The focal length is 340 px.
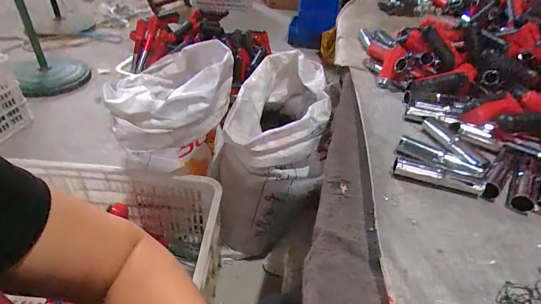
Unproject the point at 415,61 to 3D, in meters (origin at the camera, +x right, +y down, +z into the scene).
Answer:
(0.301, -0.187, 0.708)

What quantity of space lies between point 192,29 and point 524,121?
1172 mm

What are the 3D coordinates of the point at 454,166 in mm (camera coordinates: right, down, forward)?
(277, 23, 515)

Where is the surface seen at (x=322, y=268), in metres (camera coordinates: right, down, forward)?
(0.059, 0.132, 0.386)

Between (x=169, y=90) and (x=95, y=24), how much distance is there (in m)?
1.861

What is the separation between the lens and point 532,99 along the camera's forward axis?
0.613 metres

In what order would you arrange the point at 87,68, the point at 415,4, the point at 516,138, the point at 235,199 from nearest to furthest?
the point at 516,138 → the point at 235,199 → the point at 415,4 → the point at 87,68

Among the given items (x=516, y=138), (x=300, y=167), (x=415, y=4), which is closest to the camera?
(x=516, y=138)

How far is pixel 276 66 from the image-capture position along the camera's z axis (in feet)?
3.557

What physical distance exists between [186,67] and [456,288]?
90.1 centimetres

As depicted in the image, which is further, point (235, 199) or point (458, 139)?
point (235, 199)

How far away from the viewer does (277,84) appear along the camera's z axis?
108.1 cm

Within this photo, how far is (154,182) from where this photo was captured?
2.864 ft

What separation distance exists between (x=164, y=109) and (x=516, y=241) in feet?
2.182

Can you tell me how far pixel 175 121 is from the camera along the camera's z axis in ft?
2.448

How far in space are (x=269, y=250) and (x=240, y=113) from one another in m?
0.414

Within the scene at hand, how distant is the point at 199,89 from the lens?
760 mm

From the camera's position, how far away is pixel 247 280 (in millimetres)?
1026

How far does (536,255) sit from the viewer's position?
0.420m

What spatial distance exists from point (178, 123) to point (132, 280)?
0.501m

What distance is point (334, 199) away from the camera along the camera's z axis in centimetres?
47.2

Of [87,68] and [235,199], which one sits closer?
[235,199]

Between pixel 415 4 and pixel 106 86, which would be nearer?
pixel 106 86
